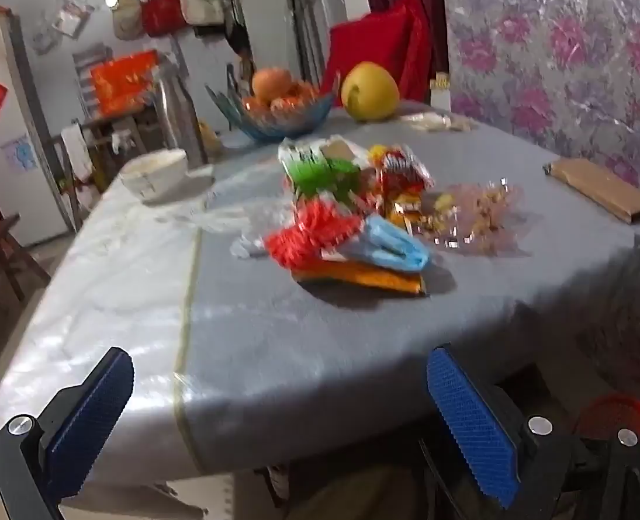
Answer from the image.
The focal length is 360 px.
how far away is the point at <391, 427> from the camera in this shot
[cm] 26.5cm
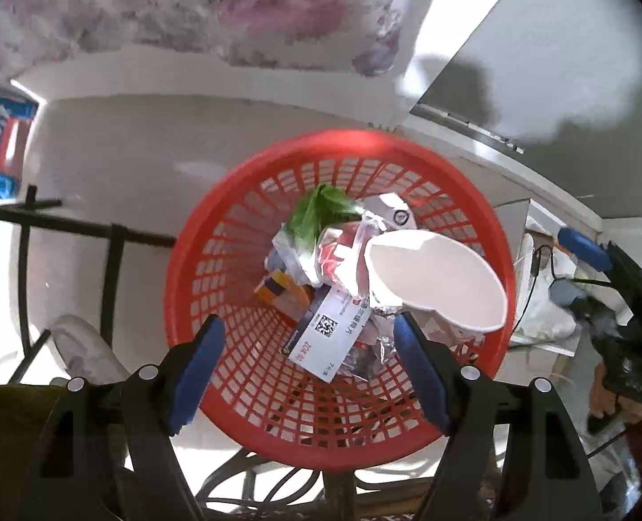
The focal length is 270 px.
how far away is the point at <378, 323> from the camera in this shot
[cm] 21.4cm
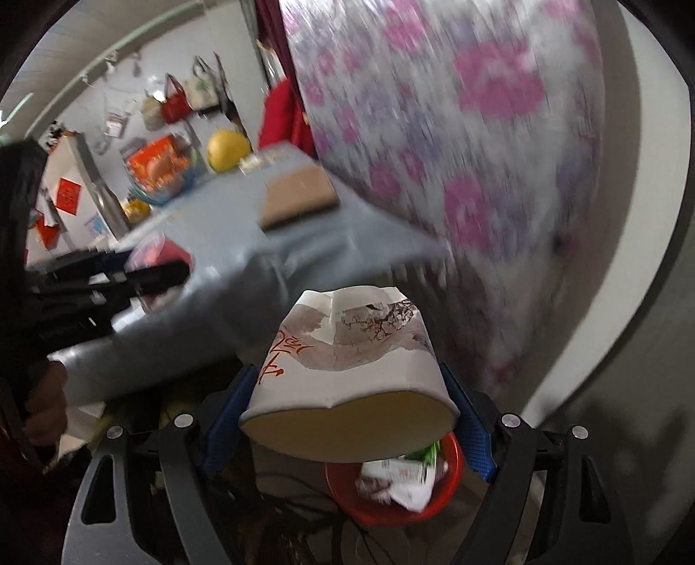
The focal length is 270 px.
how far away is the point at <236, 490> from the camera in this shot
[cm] 24.5cm
